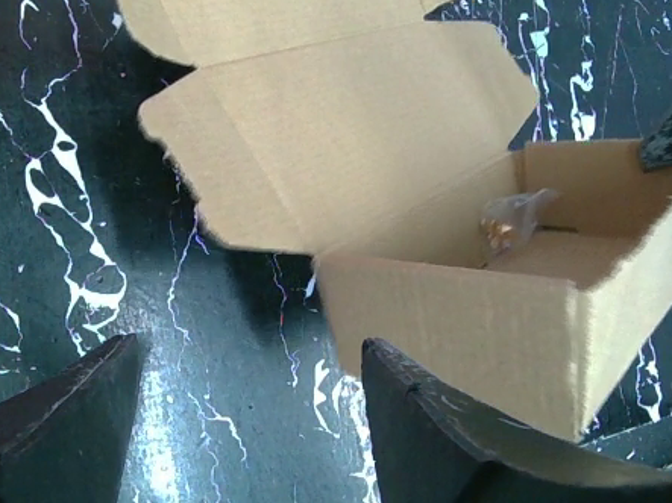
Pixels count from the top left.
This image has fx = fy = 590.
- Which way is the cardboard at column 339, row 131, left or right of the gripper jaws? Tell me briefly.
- Right, that's it.
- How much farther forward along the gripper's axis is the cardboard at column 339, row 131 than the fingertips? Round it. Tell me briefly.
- Approx. 15 cm.
